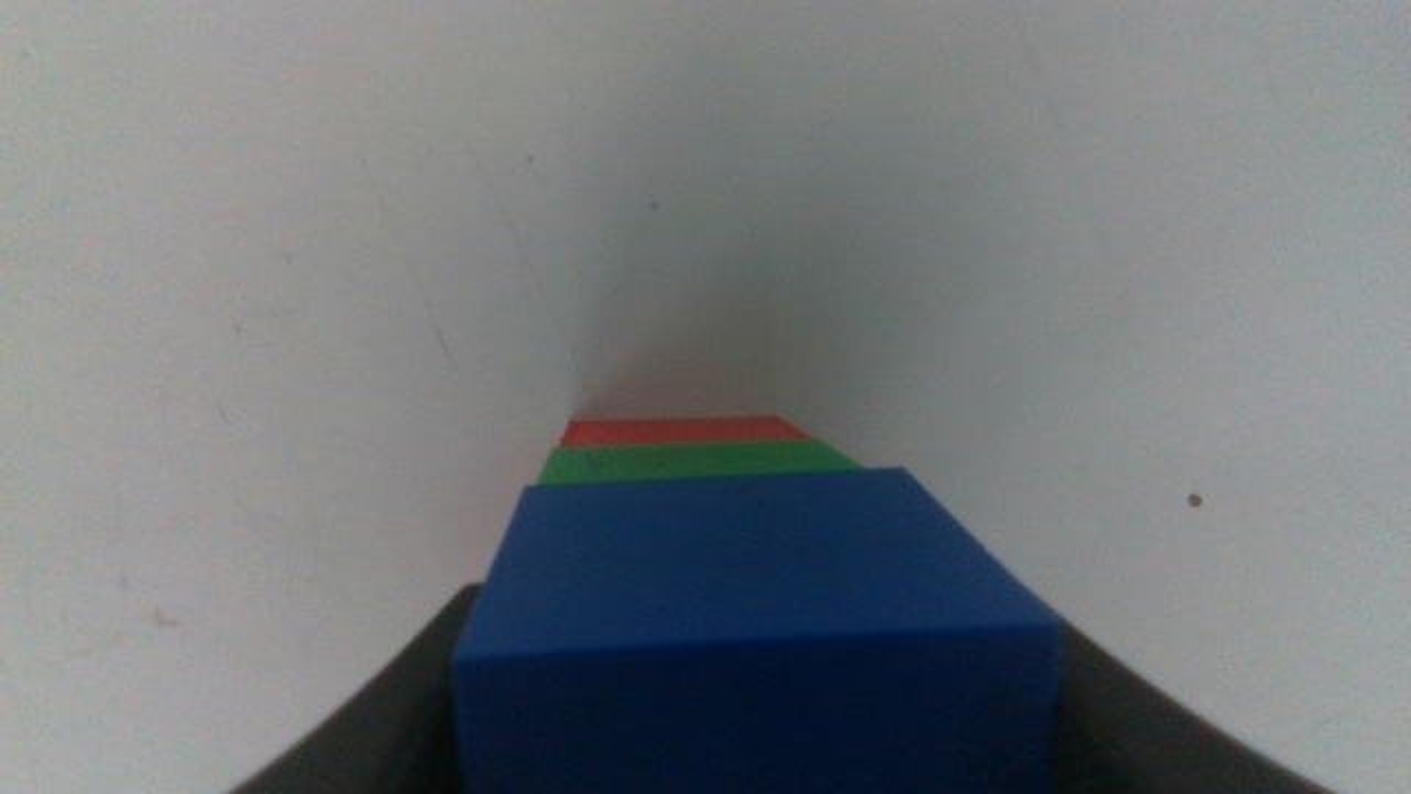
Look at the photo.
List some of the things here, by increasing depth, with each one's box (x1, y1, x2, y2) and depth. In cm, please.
green block: [538, 439, 860, 485], 17.9 cm
red block: [560, 417, 809, 446], 21.7 cm

